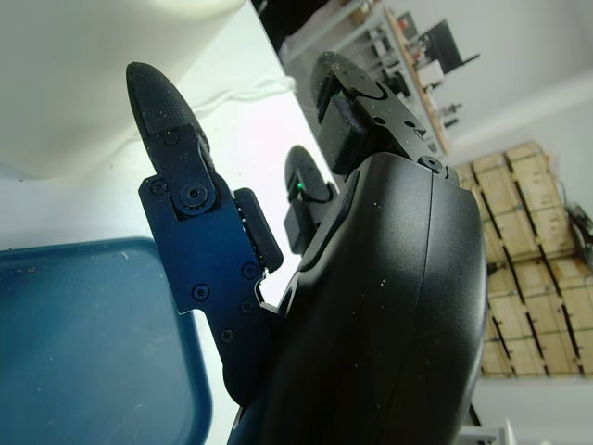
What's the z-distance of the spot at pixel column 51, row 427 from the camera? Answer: 0.14 metres.
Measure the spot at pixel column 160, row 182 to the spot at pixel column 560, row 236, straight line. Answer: 2.77 metres.
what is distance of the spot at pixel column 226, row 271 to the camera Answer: 0.07 metres.
